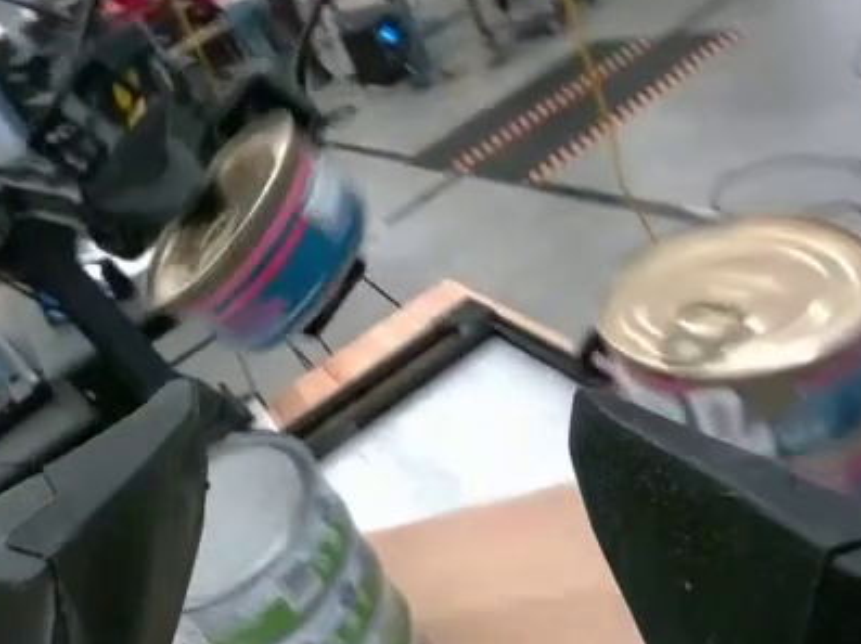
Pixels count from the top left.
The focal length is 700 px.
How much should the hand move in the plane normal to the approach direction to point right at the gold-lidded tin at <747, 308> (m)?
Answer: right: 0.119 meters, then down: 0.025 meters
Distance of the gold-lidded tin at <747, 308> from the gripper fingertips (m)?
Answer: 0.163 meters
